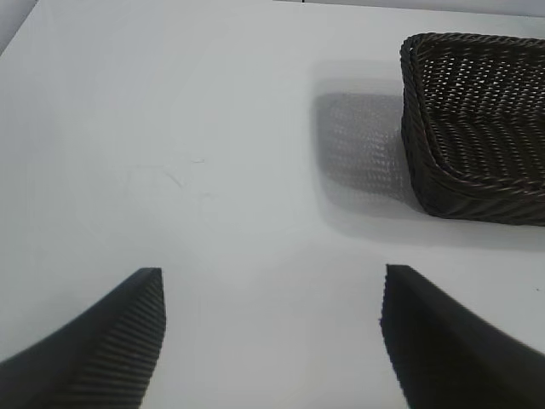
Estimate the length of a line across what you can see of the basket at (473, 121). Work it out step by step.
Physical size ≈ 19.3 cm
Edges: (472, 34), (472, 219)
Size in pixels = 219 - 34 = 185 px
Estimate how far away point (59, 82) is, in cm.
51.5
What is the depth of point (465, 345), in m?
0.08
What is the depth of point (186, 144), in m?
0.47
